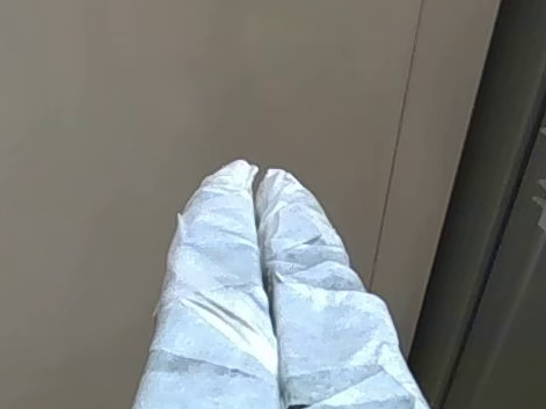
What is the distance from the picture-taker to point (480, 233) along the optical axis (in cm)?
75.4

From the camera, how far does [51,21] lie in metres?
0.467

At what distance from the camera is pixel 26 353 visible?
64.0 cm

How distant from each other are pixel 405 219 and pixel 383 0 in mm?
241

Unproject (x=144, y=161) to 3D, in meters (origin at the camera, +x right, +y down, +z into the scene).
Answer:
(-0.098, -0.032, 0.564)

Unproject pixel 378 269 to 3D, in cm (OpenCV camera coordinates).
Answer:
(10.2, 6.5, 76.4)

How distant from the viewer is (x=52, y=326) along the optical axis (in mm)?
630

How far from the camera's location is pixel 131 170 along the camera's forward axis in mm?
565

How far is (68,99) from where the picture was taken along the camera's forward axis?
1.663 feet

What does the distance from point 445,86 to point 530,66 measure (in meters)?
0.069

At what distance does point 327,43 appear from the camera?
1.833ft

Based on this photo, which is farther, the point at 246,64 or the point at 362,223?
the point at 362,223

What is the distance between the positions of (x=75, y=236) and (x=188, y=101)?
14.1 centimetres

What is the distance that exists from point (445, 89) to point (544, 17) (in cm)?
8.8

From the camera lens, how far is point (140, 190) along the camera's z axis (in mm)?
579

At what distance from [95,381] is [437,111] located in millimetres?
391

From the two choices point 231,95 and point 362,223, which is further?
point 362,223

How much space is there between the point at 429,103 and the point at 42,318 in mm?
368

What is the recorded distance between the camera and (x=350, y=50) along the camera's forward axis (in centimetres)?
57.2

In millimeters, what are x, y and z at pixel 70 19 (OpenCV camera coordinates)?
(-129, -117, 471)

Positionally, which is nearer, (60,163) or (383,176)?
(60,163)
